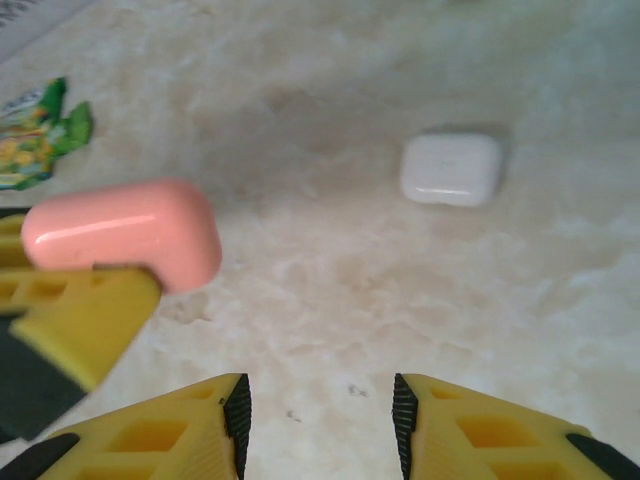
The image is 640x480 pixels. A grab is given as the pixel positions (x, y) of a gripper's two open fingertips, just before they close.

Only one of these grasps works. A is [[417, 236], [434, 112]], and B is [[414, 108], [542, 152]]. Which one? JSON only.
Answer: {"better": "A", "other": "slips"}

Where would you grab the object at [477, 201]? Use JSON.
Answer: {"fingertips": [[442, 224], [459, 126]]}

